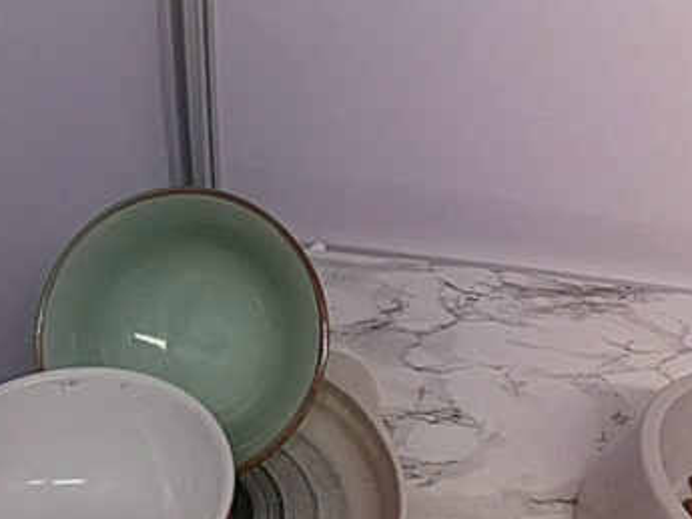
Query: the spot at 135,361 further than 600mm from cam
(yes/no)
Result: No
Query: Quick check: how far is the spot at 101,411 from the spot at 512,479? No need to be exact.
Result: Approximately 178mm
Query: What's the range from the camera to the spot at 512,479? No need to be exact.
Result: Approximately 285mm
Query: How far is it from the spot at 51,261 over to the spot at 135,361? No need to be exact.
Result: Approximately 100mm
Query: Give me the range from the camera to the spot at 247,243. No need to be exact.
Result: Approximately 273mm
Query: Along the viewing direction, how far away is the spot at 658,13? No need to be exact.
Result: Approximately 396mm
